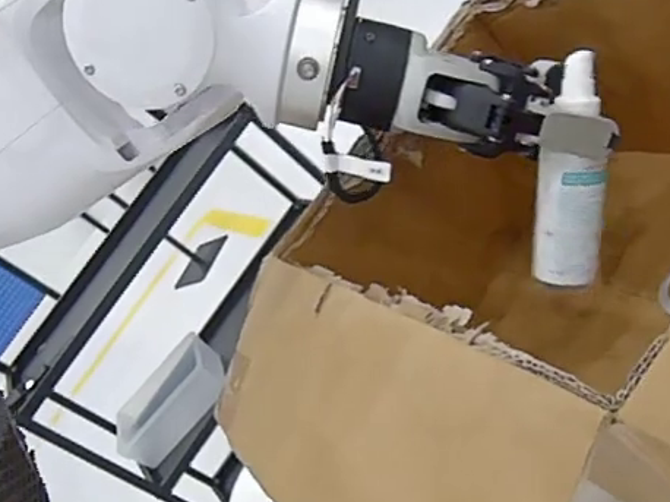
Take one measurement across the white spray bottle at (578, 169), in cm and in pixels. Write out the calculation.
Actual span: about 4.0 cm
Opposite edges: (537, 165), (608, 173)
Span in pixels = sqrt((608 - 537)^2 + (173 - 165)^2) = 71 px
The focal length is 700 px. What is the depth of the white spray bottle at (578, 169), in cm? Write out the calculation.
Depth = focal length * actual span / span in pixels = 700 * 4.0 / 71 = 39.4 cm
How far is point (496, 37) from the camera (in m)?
0.497
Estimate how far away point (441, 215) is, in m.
0.512
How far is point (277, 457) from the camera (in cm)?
36.5
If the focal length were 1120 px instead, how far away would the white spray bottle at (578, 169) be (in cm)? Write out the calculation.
Depth = focal length * actual span / span in pixels = 1120 * 4.0 / 71 = 63.1 cm
